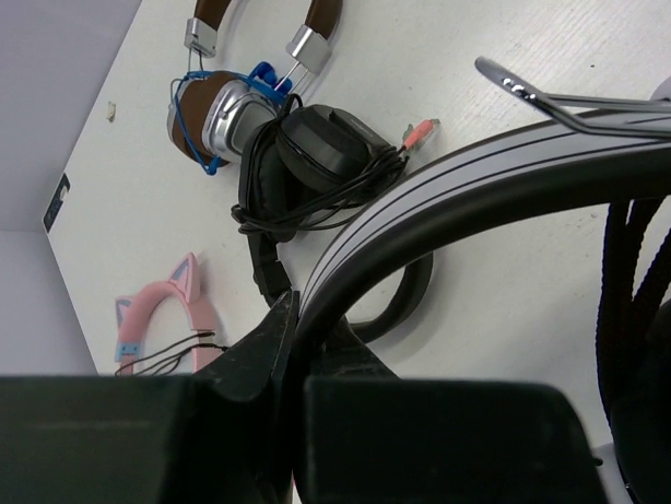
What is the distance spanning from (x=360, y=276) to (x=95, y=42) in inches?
25.25

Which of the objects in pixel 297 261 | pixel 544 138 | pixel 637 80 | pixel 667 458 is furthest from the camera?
pixel 297 261

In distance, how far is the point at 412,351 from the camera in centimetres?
32.4

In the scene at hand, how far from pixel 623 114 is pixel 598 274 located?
0.694 feet

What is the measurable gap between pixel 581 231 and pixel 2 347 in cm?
69.4

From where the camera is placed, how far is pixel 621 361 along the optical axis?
5.60 inches

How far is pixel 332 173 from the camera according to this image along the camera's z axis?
0.937 ft

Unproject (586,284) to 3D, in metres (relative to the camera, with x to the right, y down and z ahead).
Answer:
(0.151, 0.020, 0.259)

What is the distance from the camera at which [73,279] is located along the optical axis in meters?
0.65

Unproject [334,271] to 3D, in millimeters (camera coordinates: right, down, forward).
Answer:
(0, 4, 88)

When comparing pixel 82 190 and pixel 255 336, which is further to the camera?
pixel 82 190

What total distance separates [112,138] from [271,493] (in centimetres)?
62.8

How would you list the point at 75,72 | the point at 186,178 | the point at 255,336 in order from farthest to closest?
the point at 75,72 → the point at 186,178 → the point at 255,336

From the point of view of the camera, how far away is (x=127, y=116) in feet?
1.86

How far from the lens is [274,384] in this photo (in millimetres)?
76

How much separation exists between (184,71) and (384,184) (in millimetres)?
338

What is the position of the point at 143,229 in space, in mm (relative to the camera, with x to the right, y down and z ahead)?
(-243, -29, 537)

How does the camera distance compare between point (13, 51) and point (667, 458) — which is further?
point (13, 51)

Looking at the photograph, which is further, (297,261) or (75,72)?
(75,72)

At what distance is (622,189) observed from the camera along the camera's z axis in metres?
0.07

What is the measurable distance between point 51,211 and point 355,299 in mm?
779

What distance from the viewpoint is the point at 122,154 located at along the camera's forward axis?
1.871ft

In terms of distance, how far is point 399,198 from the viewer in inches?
3.56
